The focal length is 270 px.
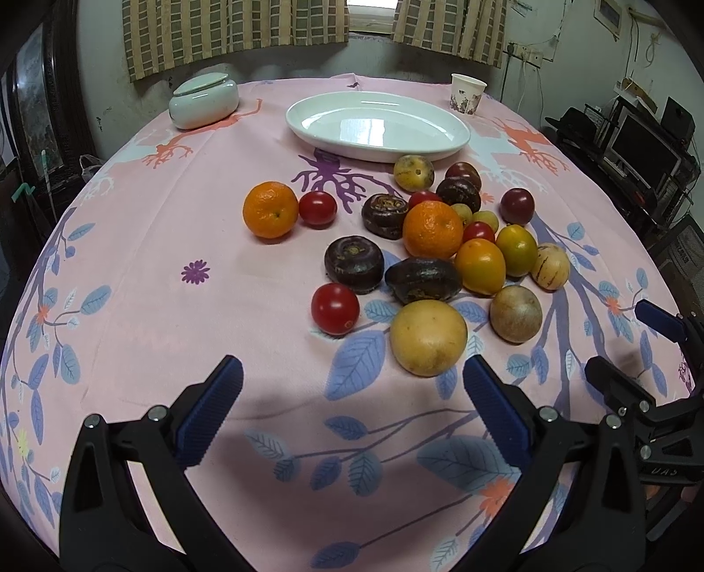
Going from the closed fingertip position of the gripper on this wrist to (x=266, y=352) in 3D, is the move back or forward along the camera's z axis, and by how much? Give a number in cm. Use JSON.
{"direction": "forward", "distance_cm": 2.6}

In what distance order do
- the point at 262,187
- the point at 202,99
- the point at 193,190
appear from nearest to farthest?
1. the point at 262,187
2. the point at 193,190
3. the point at 202,99

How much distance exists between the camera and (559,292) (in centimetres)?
19.5

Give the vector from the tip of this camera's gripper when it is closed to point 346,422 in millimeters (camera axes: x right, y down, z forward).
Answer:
(-2, 43, 2)

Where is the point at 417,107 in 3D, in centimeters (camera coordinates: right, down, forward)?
(11.1, -29.1, 38.3)

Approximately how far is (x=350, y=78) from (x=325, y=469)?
2.371 ft

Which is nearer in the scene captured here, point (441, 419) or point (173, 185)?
point (441, 419)

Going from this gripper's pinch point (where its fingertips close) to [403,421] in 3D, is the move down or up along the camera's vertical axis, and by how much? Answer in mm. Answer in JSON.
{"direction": "down", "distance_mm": 44}

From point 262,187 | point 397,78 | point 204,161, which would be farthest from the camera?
point 397,78

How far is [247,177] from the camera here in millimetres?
261

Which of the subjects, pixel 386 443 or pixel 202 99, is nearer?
pixel 386 443

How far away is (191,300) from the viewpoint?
173mm

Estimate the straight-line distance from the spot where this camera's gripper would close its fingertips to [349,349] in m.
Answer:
0.032

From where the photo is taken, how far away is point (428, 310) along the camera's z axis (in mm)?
146

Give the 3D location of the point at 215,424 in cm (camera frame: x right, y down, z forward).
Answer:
(-4.9, 5.2, 7.8)

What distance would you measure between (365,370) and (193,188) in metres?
0.259

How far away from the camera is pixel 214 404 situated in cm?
7.9

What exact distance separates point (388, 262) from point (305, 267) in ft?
0.206

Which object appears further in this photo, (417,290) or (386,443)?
(417,290)

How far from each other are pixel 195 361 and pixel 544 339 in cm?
25.0

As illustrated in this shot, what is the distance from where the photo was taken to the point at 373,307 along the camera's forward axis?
18.1 cm

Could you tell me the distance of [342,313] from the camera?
154mm

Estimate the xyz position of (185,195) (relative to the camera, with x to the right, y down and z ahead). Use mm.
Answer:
(-182, -92, 245)

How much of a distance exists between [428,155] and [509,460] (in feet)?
0.912

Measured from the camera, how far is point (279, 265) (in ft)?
0.654

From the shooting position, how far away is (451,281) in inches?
6.15

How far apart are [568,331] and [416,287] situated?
5.92 inches
